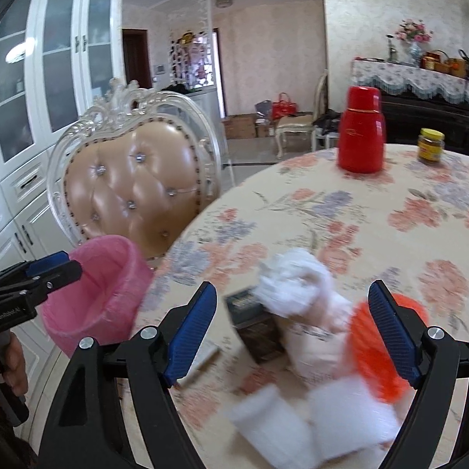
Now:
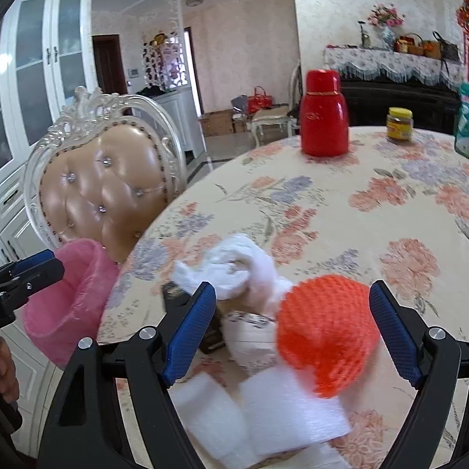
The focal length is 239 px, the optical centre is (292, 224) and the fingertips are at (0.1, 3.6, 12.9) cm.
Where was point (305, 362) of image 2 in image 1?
[375, 372]
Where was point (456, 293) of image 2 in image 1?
out of view
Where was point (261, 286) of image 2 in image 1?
[324, 301]
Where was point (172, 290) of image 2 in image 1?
[239, 302]
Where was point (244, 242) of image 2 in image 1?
[310, 258]
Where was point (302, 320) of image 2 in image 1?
[374, 333]
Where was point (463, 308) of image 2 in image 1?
out of view
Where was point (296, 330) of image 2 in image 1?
[370, 343]
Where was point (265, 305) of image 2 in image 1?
[323, 319]
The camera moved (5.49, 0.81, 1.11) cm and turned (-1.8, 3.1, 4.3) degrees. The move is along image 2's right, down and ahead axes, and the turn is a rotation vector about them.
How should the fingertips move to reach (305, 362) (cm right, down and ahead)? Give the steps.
Match in image 1: (375, 372)
Lens distortion: too large to triangulate
Estimated depth ≈ 14.8 cm
Right of the camera ≈ 0.9 cm
Down from the camera ≈ 9.7 cm
Offset = (right, down, depth) − fingertips = (0.9, 9.7, 14.8) − (0.1, 3.6, 12.9) = (0.8, 6.1, 1.9) cm
Between the fingers? no
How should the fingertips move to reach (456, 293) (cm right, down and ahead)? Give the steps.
Match in image 1: out of view, so can't triangulate
Estimated depth ≈ 25.1 cm
Right of the camera ≈ 21.7 cm
Down from the camera ≈ 9.1 cm
Offset = (right, down, depth) − fingertips = (21.7, 9.1, 25.1) − (0.1, 3.6, 12.9) = (21.6, 5.5, 12.2) cm
Between the fingers? no
